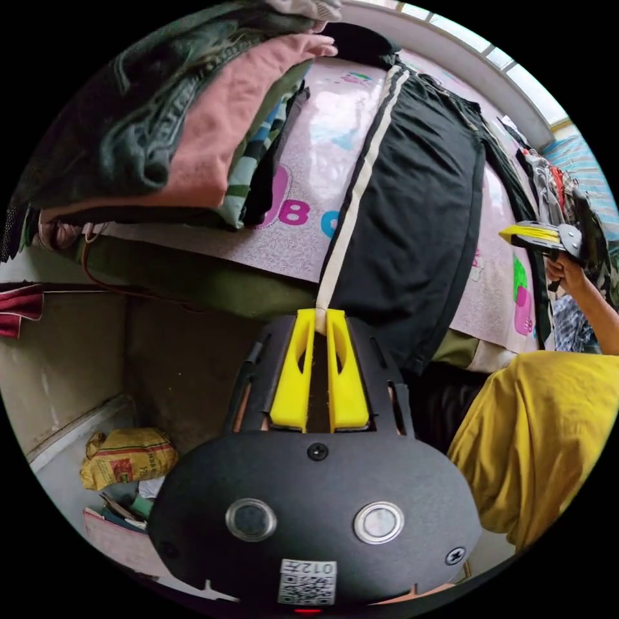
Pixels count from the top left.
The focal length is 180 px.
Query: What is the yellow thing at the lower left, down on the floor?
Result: A crumpled yellow bag.
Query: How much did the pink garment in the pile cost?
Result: Can't tell from the photo.
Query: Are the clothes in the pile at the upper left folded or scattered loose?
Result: Folded and stacked.
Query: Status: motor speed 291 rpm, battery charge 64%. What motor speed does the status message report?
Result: The motor speed is reported as 291 rpm.
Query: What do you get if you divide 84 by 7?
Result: 12
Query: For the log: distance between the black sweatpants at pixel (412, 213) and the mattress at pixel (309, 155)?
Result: Approximately 18.6 centimetres.
